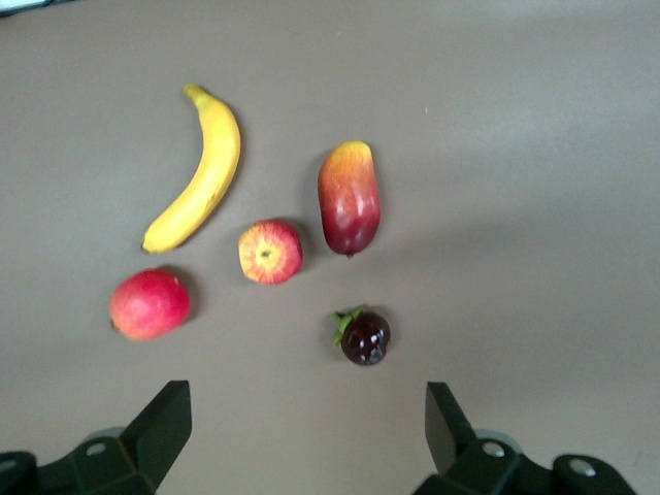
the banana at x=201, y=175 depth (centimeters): 42.1
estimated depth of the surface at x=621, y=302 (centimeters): 48.8
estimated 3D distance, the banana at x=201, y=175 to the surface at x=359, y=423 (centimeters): 35.2
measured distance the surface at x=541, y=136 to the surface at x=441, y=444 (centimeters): 43.6
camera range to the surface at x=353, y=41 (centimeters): 44.0
